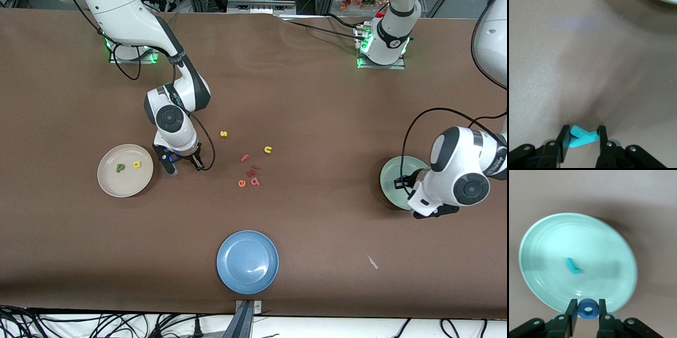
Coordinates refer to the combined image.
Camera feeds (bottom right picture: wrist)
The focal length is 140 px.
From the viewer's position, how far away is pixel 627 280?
220mm

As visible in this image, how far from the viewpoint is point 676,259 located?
0.690ft

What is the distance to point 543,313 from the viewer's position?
1.056 ft

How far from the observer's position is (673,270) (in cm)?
21.9

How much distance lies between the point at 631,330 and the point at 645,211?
0.157 metres

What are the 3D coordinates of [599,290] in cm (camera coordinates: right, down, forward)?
(1.3, 6.9, 25.5)

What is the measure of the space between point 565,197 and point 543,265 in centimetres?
12.7

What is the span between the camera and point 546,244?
0.776 feet

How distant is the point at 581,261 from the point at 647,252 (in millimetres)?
111

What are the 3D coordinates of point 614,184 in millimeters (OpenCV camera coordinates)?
(29, -95, 185)

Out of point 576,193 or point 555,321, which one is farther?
point 576,193

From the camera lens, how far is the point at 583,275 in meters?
0.250

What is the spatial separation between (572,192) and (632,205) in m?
0.089

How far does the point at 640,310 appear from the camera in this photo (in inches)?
10.44

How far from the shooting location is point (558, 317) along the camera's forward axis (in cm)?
11.7

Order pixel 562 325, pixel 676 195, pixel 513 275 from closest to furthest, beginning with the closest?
1. pixel 562 325
2. pixel 676 195
3. pixel 513 275

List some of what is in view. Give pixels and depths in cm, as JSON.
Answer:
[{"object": "green plate", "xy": [598, 247], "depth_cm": 22.1}]

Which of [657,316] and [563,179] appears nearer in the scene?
[563,179]
